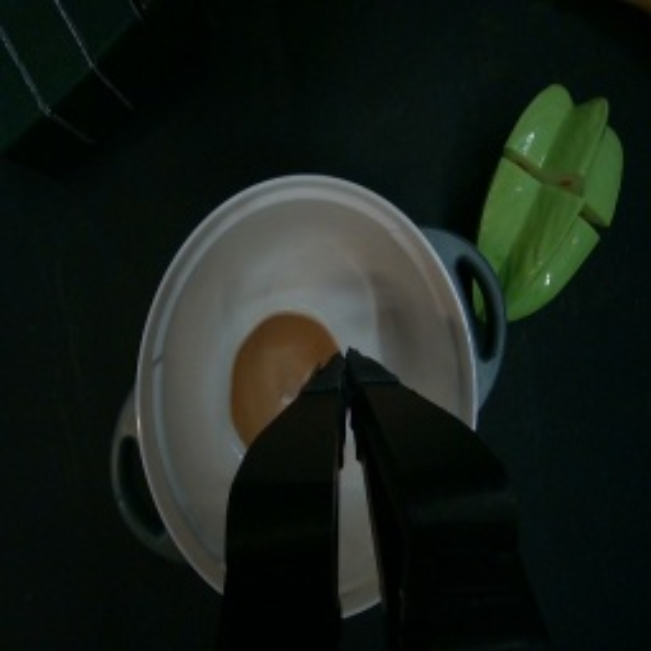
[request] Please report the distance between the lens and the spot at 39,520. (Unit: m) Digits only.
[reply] 0.179
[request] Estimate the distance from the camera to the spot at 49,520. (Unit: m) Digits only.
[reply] 0.179
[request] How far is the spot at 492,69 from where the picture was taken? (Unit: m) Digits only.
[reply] 0.186
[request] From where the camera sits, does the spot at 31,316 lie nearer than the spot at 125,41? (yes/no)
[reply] no
